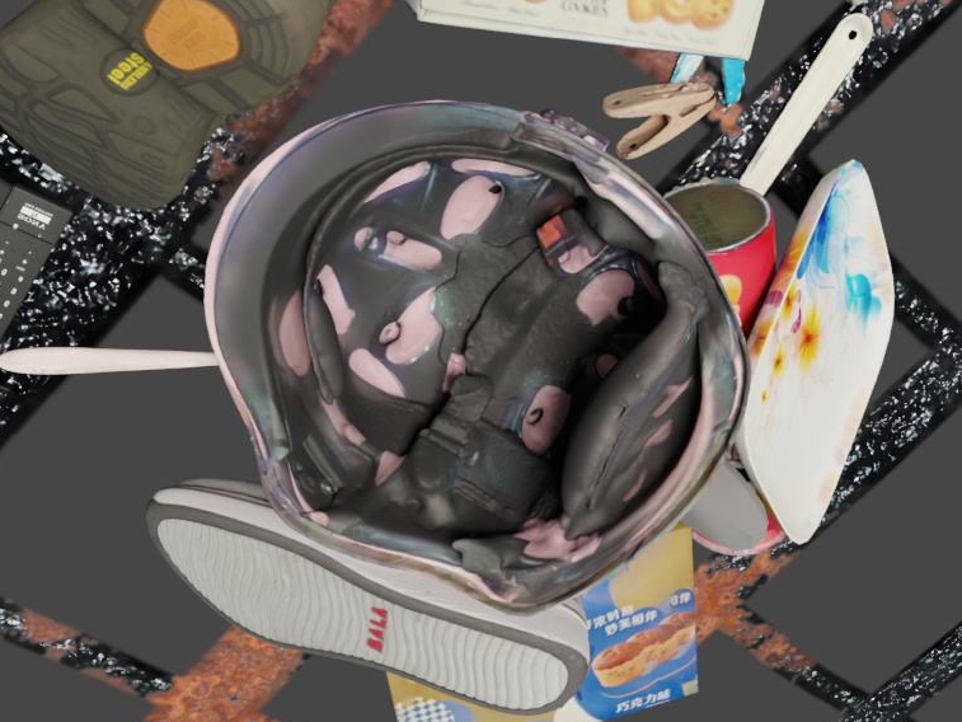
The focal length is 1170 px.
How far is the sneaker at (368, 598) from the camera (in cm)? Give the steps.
Edge pixels: (147, 520), (586, 676)
True size across the view ≈ 26.5 cm
Size in pixels = sqrt((586 - 147)^2 + (676 - 520)^2) = 466 px
Depth = focal length * true size / size in pixels = 1170 * 26.5 / 466 = 66.5 cm
